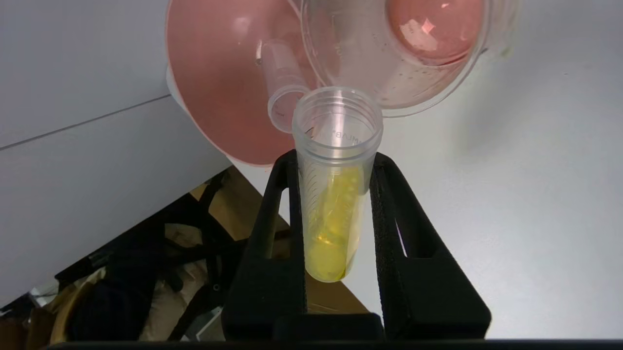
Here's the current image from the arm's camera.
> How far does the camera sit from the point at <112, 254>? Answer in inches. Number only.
36.2
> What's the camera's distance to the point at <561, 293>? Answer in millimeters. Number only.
248
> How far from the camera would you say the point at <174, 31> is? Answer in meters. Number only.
0.249
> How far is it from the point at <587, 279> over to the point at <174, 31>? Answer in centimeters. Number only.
37.1
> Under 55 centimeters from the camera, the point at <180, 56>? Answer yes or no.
Yes
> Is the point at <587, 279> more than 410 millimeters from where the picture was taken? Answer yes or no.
No
